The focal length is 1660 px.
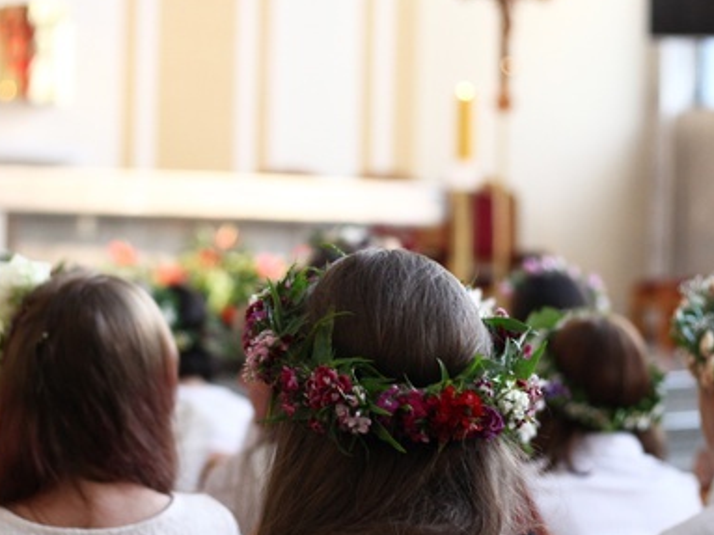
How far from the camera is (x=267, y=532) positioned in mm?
1542

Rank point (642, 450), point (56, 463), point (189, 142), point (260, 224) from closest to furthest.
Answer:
point (56, 463) < point (642, 450) < point (260, 224) < point (189, 142)

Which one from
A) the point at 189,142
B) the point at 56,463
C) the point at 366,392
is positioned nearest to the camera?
the point at 366,392

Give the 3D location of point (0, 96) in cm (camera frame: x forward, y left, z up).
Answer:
(1046, 226, 109)

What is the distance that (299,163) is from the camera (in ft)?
37.3

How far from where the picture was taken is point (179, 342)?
171 inches

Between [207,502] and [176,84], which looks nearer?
[207,502]

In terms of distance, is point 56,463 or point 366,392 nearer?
point 366,392

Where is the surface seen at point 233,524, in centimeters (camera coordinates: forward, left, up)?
(235, 18, -37)

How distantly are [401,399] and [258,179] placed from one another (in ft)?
24.2

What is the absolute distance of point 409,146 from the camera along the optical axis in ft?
38.3

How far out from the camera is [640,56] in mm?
12445

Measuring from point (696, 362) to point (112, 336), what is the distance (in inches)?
37.1

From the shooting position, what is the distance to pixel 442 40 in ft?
38.8

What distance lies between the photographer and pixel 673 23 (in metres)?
5.55

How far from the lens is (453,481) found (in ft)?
5.25

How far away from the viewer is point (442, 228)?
406 inches

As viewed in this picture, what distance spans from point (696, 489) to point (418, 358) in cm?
201

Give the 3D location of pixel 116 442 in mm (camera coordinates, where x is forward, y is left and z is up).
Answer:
(2246, 328, -239)

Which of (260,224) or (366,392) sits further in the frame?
(260,224)

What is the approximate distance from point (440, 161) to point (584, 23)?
5.21 ft

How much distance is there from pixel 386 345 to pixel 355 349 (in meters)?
0.03

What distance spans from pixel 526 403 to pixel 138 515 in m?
0.78
